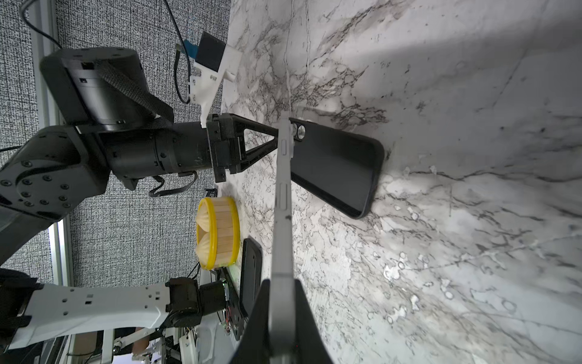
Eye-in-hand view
The white marble counter at 472,252 closer than 80 mm to the lens? Answer in JSON.
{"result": false}
What distance is the surface at 164,227 from the camera at, in mm? A rough figure will do. Answer in JSON.
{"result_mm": 705}
Measure how far the phone at 337,165 and the surface at 267,147 are from each other. Measure in mm. A rough figure will do. Answer in JSON.
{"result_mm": 106}
Depth of the yellow-rimmed bamboo steamer at 220,233 minus depth of the phone at 337,165, in mm? A rough figure will do. Answer in JSON.
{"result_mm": 227}
Report the point-to-point distance between the white marble counter at 472,252 and the yellow-rimmed bamboo steamer at 220,233. Measure in mm. A rough figure will do. Answer in JSON.
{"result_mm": 413}
How far does the surface at 299,220 sit from the surface at 428,146, in mm? A rough figure will do. Answer in JSON.
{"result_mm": 175}
